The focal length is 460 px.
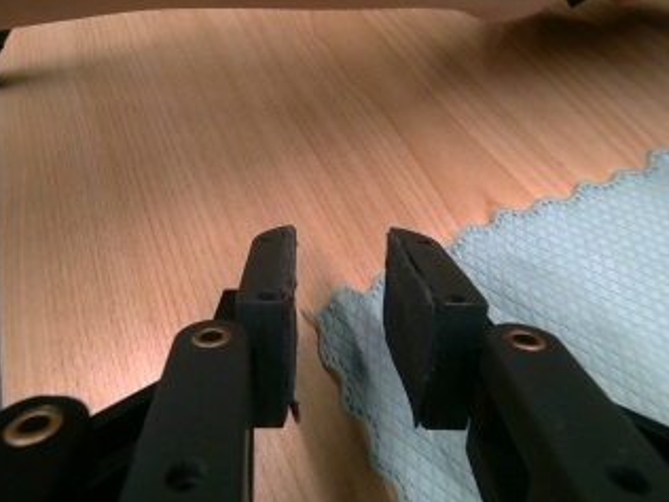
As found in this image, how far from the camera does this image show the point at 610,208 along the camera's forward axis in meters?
0.14

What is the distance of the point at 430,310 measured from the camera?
74 mm

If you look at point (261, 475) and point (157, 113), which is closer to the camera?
point (261, 475)

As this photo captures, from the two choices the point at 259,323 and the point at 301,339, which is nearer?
the point at 259,323

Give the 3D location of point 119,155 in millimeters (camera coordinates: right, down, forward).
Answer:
(-73, -32, 150)

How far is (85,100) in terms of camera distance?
165 millimetres

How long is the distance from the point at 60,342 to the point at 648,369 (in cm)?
14.6

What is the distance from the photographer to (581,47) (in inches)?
7.01

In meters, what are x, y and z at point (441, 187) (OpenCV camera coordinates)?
(0.032, -0.019, 0.142)

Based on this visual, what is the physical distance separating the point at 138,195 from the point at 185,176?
0.02 m

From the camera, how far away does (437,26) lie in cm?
18.6

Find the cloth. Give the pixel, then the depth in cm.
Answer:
[598, 284], 12.5 cm

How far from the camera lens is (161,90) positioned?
168 mm

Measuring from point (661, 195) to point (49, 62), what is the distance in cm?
22.2

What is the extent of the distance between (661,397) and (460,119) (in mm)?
97

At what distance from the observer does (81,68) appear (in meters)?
0.17

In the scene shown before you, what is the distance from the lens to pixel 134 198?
0.14 metres

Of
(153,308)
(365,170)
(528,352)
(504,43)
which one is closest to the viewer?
(528,352)
